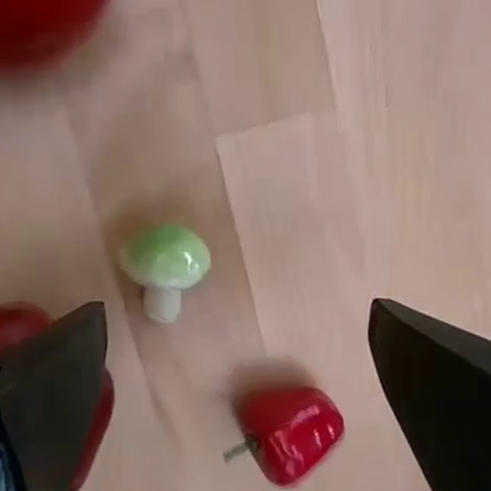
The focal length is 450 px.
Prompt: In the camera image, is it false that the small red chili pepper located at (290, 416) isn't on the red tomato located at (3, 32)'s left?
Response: no

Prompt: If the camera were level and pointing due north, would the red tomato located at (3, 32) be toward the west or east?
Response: west

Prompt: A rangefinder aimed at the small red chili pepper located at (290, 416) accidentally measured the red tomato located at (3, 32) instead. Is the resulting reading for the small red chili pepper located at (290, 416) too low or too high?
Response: too low

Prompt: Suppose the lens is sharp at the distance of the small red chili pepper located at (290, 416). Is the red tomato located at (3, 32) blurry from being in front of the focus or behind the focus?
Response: in front of the focus

